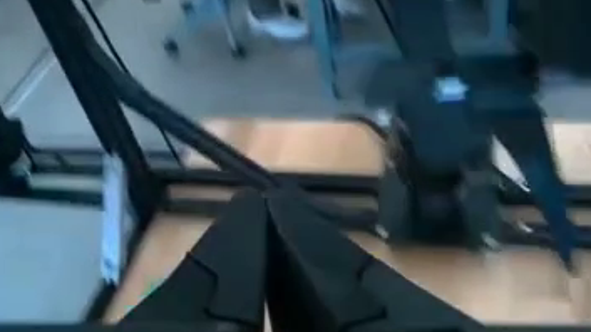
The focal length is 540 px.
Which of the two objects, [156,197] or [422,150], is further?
[156,197]

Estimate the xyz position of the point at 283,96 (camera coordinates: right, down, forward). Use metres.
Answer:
(-0.054, -0.288, 2.238)

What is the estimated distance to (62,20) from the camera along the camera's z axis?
1.715 feet

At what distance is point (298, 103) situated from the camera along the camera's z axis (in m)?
2.195

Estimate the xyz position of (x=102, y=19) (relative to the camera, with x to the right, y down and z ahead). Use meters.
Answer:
(-1.167, -0.888, 3.113)

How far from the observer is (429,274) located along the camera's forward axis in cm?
60.4

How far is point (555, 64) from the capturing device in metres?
0.223

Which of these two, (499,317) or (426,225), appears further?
(426,225)

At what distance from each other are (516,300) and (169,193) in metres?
0.427

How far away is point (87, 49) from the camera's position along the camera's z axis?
21.72 inches

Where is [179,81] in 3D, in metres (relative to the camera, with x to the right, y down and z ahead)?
(-0.542, -0.395, 2.470)

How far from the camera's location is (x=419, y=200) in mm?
607

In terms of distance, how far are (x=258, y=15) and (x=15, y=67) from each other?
4.733ft

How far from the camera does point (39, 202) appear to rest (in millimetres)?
779

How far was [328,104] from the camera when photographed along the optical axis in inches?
84.57

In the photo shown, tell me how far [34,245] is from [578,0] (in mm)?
2034

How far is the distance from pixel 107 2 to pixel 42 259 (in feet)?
6.552

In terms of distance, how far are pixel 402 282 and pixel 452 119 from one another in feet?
1.543

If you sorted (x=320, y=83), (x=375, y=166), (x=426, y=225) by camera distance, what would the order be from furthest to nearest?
1. (x=320, y=83)
2. (x=375, y=166)
3. (x=426, y=225)

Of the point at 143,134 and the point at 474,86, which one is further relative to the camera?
the point at 143,134

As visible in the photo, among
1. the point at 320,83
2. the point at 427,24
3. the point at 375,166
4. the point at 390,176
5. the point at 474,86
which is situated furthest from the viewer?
the point at 320,83

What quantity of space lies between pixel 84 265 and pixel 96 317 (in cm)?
127.8

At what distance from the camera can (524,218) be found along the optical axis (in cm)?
61.8
